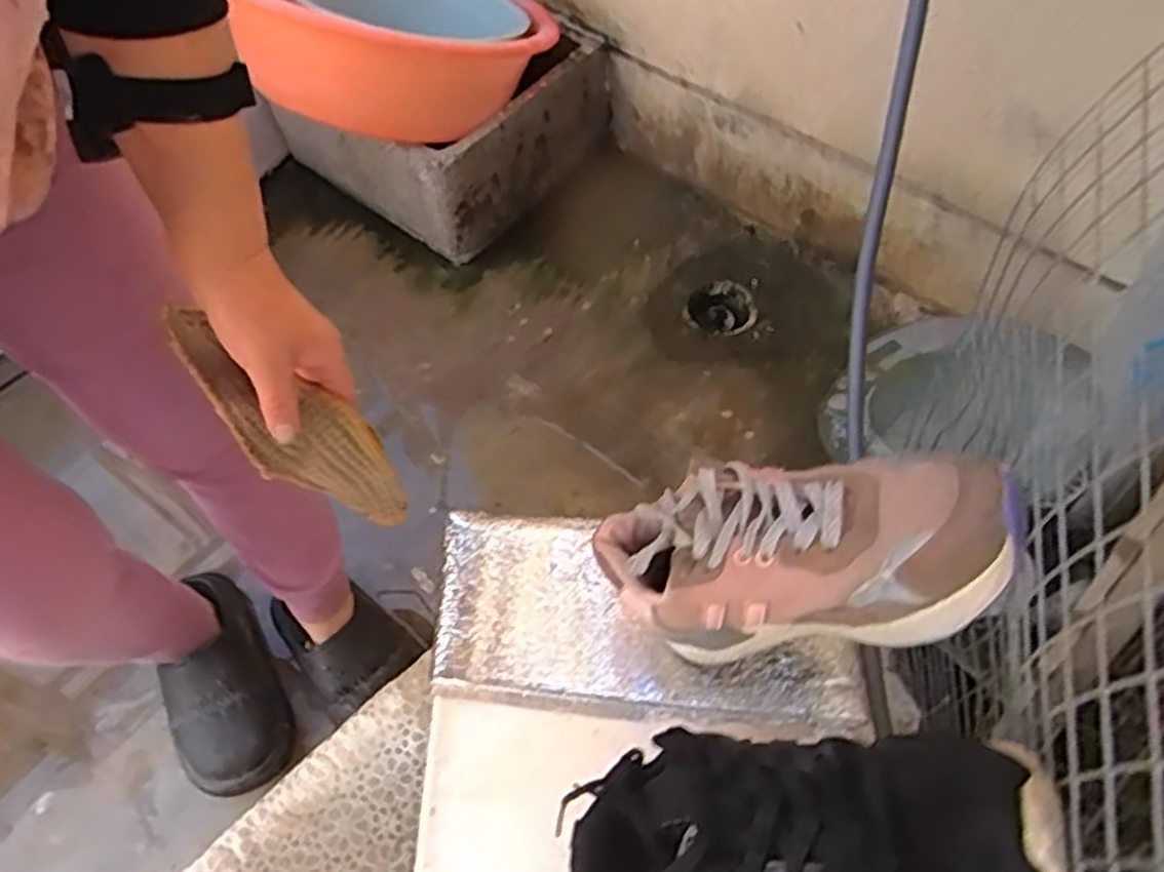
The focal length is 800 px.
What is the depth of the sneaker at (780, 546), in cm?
42.7
